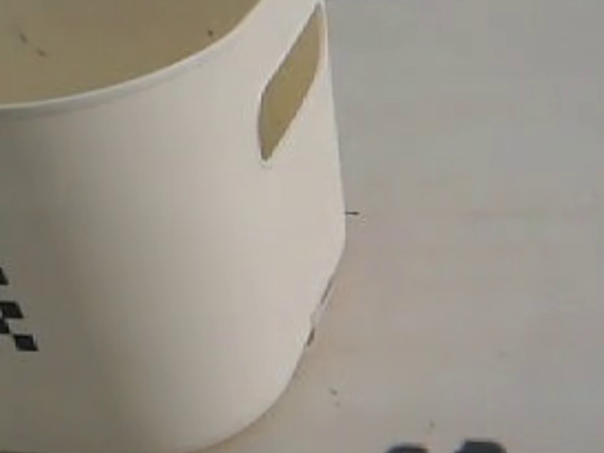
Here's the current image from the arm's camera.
What distance is point (224, 246) from the camera at? That's 32.4cm.
how far away is point (235, 149) from the camera in this shot That's 31.5cm.
Estimate how far from the lens point (552, 310) is. 39.1cm.
How far into the scene is point (120, 317), counting from the camera? Roughly 32.3cm from the viewpoint.
